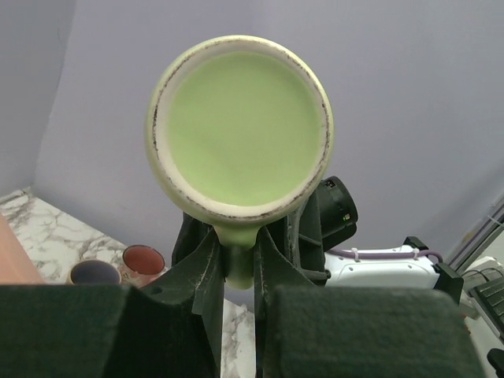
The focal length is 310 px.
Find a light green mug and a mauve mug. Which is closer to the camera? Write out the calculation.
Light green mug: at (239, 121), depth ≈ 9.1 cm
Mauve mug: at (87, 272), depth ≈ 56.7 cm
Compare the depths: 9.1 < 56.7
Closer to the camera: light green mug
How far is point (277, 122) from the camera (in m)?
0.09
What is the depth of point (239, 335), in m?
0.74
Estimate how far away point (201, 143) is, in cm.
9.2
